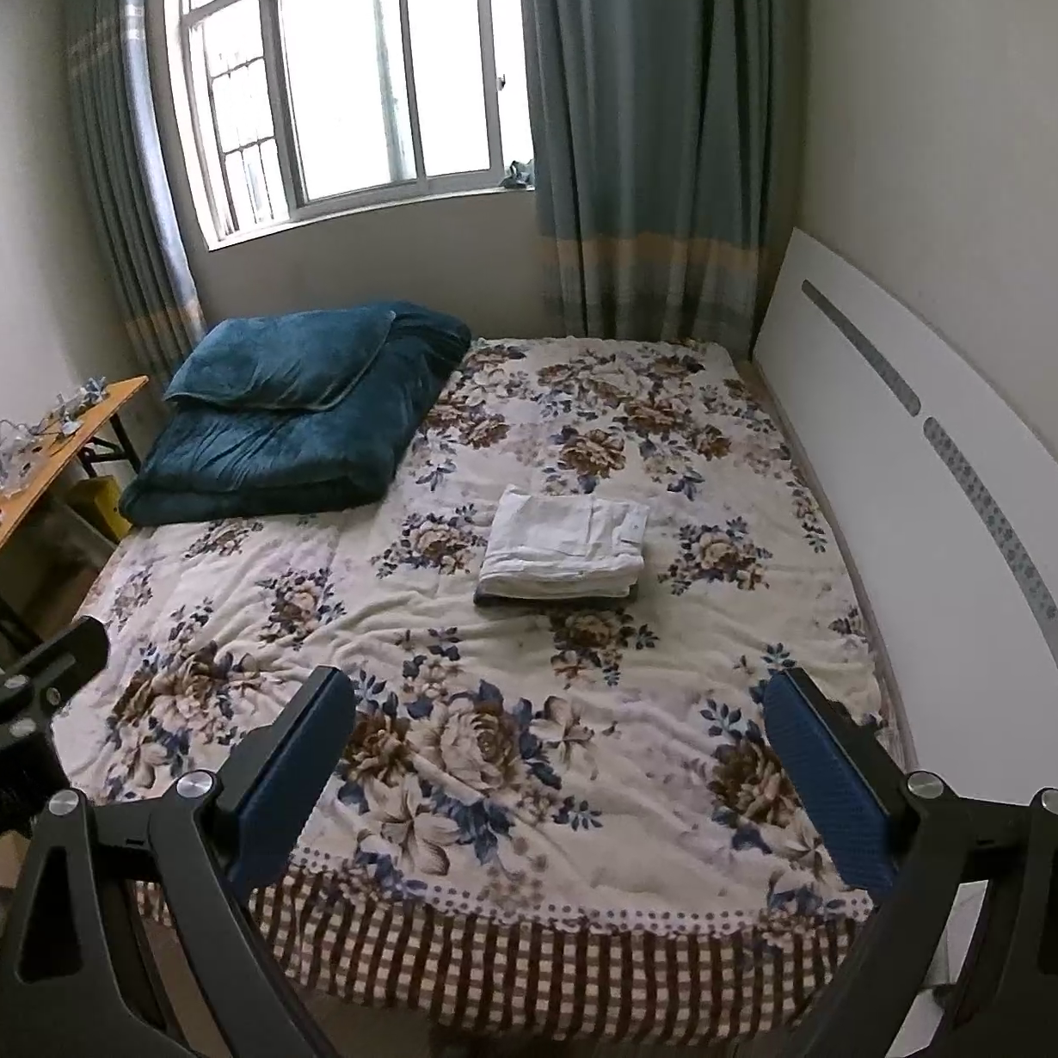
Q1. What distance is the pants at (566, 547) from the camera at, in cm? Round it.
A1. 90

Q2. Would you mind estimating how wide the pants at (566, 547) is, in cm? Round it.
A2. 27

